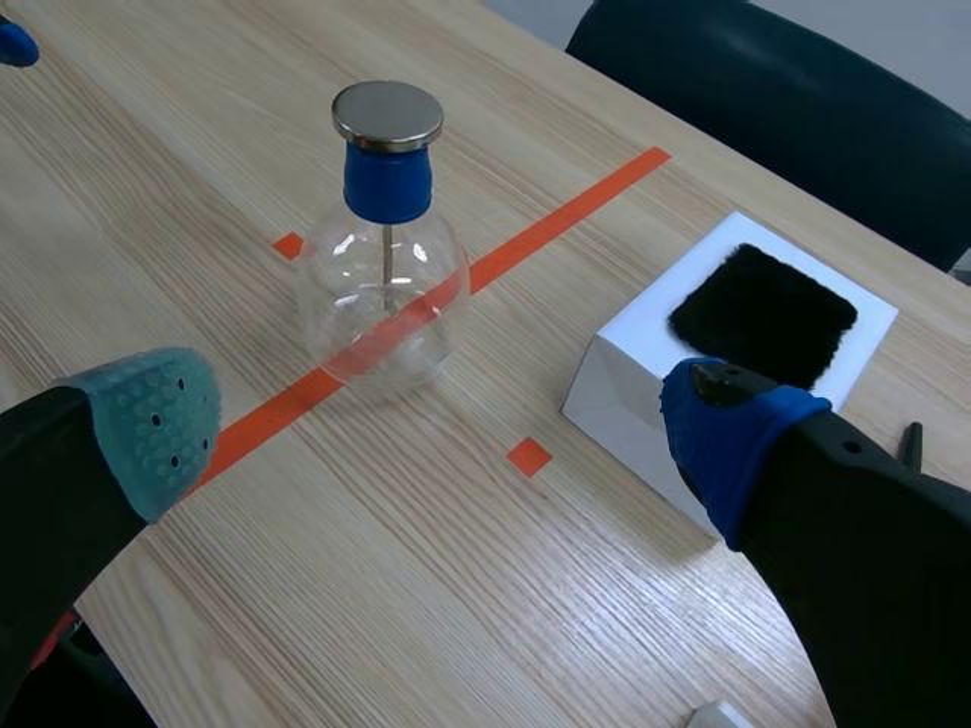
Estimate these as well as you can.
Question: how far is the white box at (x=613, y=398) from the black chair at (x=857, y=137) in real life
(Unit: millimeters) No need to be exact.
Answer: Roughly 423 mm.

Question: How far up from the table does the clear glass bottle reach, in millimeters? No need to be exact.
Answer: Roughly 156 mm.

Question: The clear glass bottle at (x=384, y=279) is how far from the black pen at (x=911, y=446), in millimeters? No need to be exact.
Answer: Roughly 342 mm.

